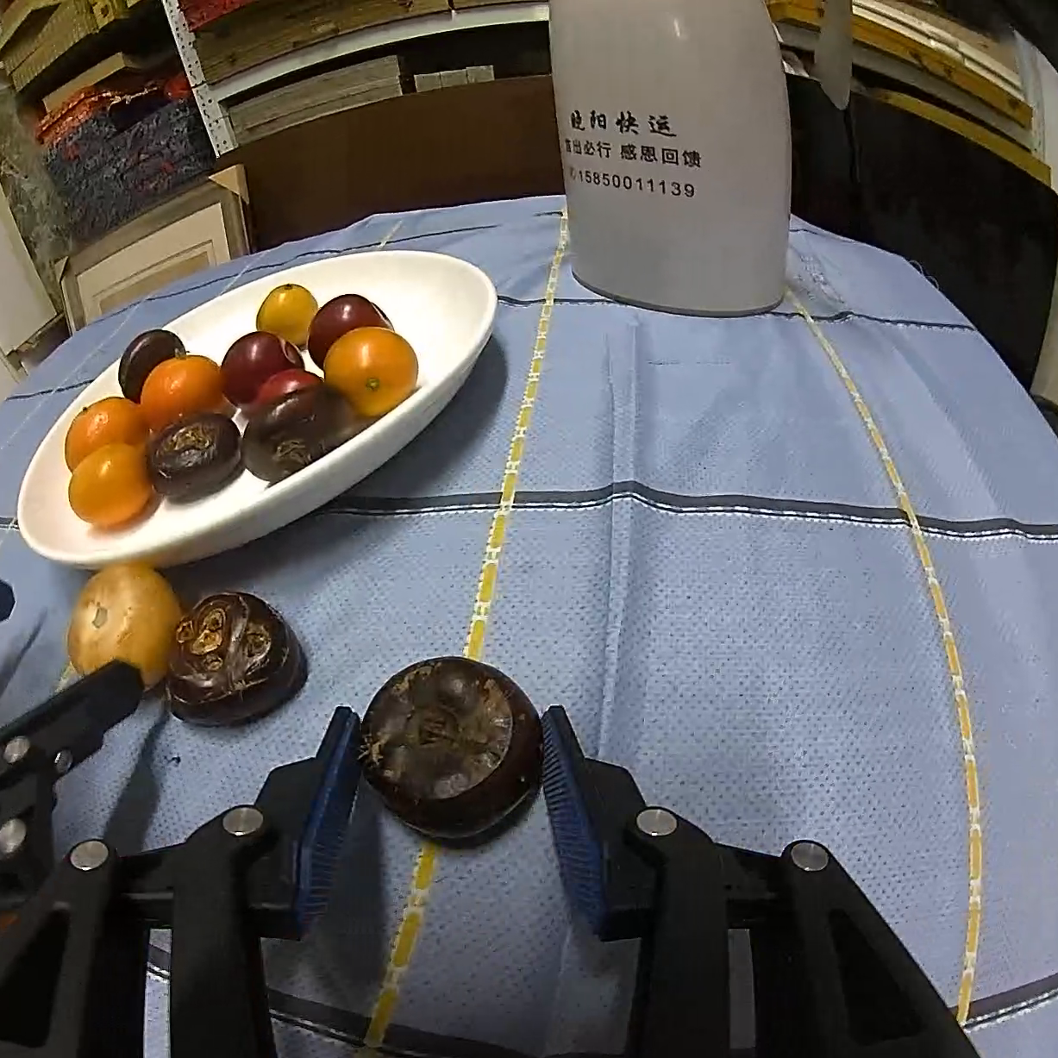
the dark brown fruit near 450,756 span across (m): 0.039
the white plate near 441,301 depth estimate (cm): 24.4
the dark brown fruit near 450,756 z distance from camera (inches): 4.2
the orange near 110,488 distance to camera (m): 0.183
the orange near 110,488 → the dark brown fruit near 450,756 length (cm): 17.6
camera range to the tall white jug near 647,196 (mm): 198
